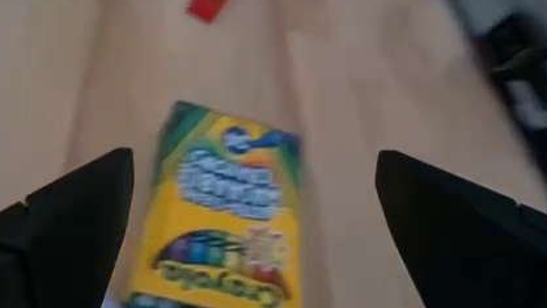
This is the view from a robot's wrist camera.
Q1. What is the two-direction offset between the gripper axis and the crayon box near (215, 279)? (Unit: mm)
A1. Left 13 mm, down 75 mm

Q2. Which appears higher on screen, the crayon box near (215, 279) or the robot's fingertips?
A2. The robot's fingertips

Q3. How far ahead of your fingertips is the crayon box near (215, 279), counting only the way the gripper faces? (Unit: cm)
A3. 4.3 cm

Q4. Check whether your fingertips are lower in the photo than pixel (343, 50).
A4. Yes

